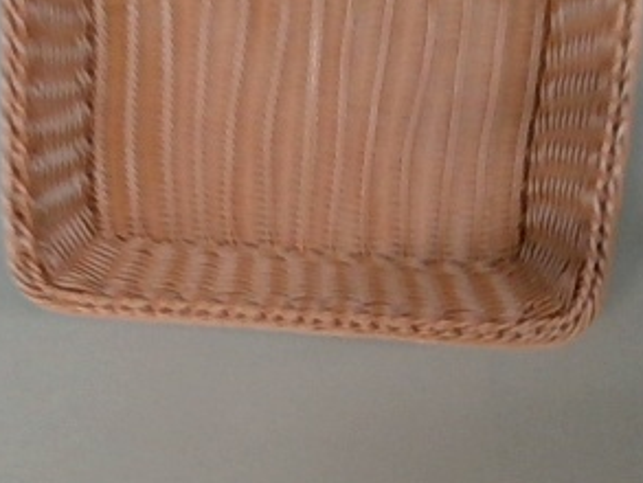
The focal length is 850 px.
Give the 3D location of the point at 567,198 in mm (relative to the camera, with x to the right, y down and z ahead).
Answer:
(143, -25, 504)

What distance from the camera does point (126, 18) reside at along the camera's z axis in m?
0.51

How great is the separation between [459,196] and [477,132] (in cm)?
4.0

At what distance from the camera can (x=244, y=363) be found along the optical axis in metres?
0.56

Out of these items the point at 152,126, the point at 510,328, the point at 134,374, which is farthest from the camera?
the point at 134,374

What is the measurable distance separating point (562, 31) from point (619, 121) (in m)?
0.07

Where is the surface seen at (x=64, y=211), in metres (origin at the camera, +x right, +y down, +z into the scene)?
(-0.157, -0.018, 0.513)

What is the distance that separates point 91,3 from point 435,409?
0.34m

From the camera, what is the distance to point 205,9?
51.4cm

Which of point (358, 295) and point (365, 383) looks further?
point (365, 383)

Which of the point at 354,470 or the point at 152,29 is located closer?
the point at 152,29

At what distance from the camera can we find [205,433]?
0.57m

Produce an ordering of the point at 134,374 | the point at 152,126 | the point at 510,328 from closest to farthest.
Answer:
the point at 510,328
the point at 152,126
the point at 134,374

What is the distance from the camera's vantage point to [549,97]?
51.6 cm

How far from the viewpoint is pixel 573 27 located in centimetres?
49.9

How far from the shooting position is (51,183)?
501 millimetres

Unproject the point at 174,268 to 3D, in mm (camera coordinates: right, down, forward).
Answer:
(-91, 17, 520)

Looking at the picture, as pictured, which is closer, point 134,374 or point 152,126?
point 152,126

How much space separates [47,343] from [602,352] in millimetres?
368

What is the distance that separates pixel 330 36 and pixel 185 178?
0.409 feet

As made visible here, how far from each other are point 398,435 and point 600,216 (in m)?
0.20

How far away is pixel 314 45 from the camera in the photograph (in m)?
0.52

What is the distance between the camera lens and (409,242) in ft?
1.77
